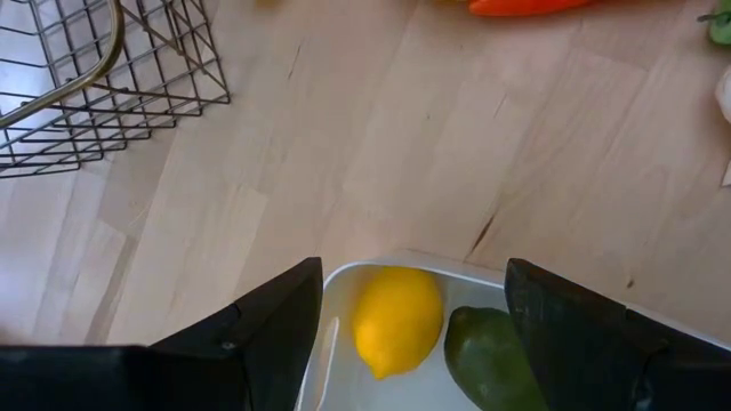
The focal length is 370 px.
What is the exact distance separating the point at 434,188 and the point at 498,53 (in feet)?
0.300

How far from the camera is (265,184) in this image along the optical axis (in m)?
0.266

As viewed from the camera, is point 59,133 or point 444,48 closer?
point 444,48

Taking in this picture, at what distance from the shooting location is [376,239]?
25.0 centimetres

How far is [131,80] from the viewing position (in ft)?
0.938

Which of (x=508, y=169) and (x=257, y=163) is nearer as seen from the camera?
(x=508, y=169)

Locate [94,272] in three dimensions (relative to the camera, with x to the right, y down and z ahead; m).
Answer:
(-0.231, 0.053, 0.308)

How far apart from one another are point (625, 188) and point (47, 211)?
1.441 ft

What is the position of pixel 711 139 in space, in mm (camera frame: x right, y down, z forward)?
(190, -39, 203)

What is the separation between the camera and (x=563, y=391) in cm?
6.6

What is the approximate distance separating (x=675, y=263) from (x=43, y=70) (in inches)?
18.98

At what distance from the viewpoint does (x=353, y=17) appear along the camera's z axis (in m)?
0.244

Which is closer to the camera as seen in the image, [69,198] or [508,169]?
[508,169]

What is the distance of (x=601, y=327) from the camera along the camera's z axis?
6.6 centimetres

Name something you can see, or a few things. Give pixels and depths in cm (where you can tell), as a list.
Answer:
- yellow lemon (398, 321): 19.8 cm
- green avocado (491, 356)

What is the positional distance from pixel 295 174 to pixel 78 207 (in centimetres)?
19.9

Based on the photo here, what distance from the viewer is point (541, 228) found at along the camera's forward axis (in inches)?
8.91

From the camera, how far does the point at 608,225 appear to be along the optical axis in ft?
0.715
